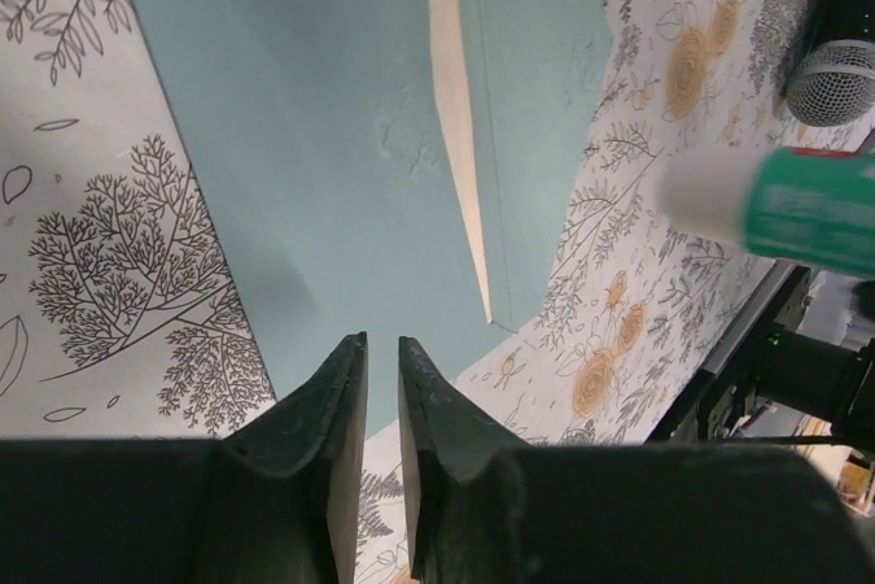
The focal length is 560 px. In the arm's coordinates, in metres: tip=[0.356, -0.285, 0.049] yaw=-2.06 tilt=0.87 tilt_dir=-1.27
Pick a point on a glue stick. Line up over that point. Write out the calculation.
Glue stick: pixel (822, 208)
Going straight down, the gripper lands at: (308, 312)
Gap right in the image ≈ 0.018 m
Gap up in the image ≈ 0.047 m
Image right, in the arm's axes = (cos(yaw), sin(yaw)) = (cos(-2.06), sin(-2.06)) = (-0.470, -0.883)
Image up, in the arm's axes = (-sin(yaw), cos(yaw)) = (0.883, -0.470)
Move = gap right × image right + gap up × image up = 0.018 × (-0.470, -0.883) + 0.047 × (0.883, -0.470) = (0.033, -0.038) m
Goal = tip + move = (0.356, -0.285) + (0.033, -0.038) = (0.389, -0.323) m
Length of the move = √(0.033² + (-0.038)²) = 0.050 m
Already lined up (within 0.02 m)? 0.050 ≥ 0.02, so no
